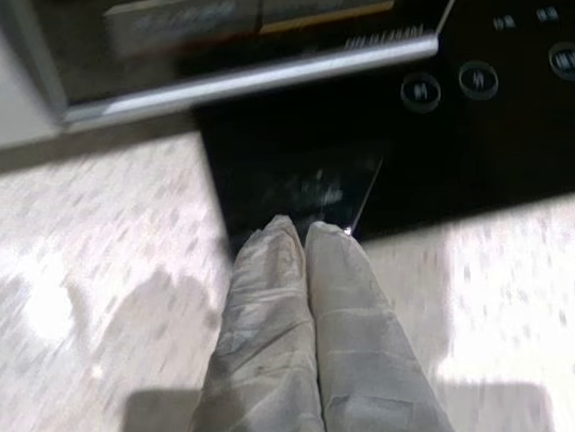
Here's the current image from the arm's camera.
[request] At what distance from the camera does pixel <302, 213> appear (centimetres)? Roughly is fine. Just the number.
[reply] 20
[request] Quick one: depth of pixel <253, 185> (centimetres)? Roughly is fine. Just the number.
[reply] 21
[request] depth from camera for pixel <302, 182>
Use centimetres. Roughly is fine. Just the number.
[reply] 21
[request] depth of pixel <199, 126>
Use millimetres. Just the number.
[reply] 212
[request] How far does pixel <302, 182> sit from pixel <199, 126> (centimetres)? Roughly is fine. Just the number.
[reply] 4
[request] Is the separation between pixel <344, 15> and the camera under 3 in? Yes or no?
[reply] no
